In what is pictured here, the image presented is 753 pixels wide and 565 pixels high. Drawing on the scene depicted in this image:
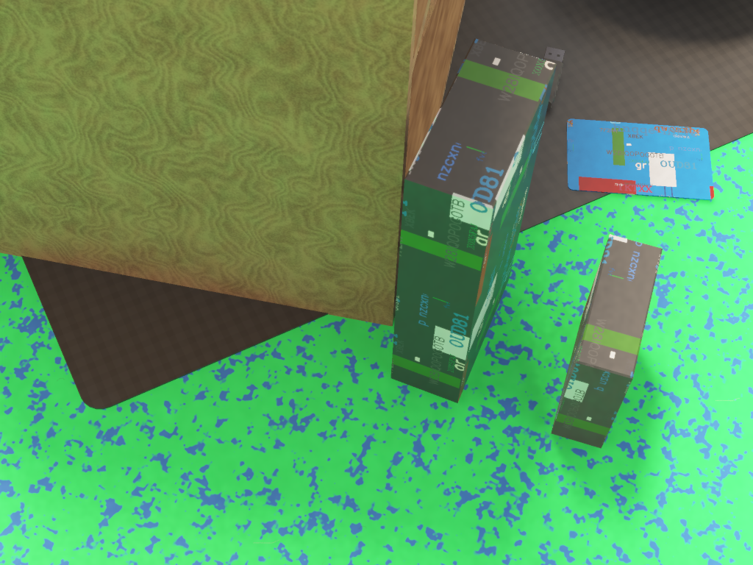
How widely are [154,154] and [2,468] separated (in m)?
0.180

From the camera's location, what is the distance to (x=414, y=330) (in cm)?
56.4

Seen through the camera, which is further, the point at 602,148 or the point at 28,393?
the point at 602,148

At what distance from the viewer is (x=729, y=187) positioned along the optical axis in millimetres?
689

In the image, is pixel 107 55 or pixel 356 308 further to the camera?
pixel 356 308

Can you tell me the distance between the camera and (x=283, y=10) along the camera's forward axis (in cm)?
44.7

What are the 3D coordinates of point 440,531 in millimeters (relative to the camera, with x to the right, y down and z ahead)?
(32, 123, 573)

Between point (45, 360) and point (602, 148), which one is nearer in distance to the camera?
point (45, 360)

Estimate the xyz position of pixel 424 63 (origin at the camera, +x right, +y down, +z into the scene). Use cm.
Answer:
(3.0, -13.6, 72.4)

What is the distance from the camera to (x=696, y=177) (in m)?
0.690

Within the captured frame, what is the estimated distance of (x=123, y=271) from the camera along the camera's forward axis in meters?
0.644

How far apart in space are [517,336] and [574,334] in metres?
0.032

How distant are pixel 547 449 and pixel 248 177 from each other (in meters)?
0.207

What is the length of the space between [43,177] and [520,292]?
26.2cm

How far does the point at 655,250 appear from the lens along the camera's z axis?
568 mm

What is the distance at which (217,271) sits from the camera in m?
0.622

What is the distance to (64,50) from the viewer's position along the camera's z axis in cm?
49.4
